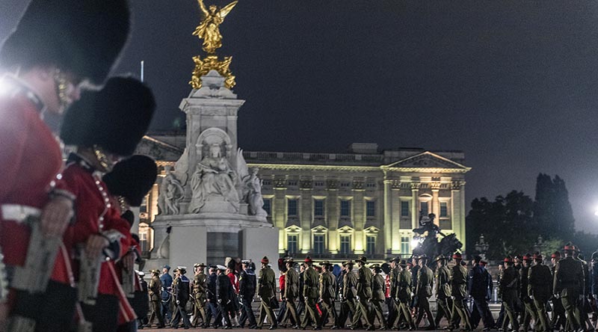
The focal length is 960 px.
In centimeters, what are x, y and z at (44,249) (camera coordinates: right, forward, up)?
(-114, 428, -37)

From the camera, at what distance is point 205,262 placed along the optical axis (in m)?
31.0

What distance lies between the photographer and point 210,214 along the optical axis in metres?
31.4

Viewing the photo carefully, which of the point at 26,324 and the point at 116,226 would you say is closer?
the point at 26,324

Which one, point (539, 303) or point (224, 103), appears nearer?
point (539, 303)

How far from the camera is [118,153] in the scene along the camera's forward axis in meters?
6.46

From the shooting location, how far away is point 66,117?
615 centimetres

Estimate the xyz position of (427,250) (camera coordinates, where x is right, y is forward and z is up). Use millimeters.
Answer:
(4516, 33500, -2945)

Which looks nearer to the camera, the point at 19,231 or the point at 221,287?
the point at 19,231

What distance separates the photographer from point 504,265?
74.8 ft

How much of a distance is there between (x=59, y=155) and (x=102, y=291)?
6.59ft

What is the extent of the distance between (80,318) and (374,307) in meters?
17.9

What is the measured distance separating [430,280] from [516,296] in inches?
83.6

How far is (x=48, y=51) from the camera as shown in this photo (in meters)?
4.79

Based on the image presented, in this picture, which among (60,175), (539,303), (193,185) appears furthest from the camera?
(193,185)

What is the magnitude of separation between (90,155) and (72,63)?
1277mm

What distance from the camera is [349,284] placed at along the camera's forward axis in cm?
2317

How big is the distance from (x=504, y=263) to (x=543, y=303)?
6.73ft

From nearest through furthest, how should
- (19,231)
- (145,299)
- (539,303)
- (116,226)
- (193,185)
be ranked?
1. (19,231)
2. (116,226)
3. (145,299)
4. (539,303)
5. (193,185)

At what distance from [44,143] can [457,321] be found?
19.3 m

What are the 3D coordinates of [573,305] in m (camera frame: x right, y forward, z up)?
(5.82, 20.25, -2.95)

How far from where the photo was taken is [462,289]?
22250 millimetres

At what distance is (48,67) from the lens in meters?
4.71
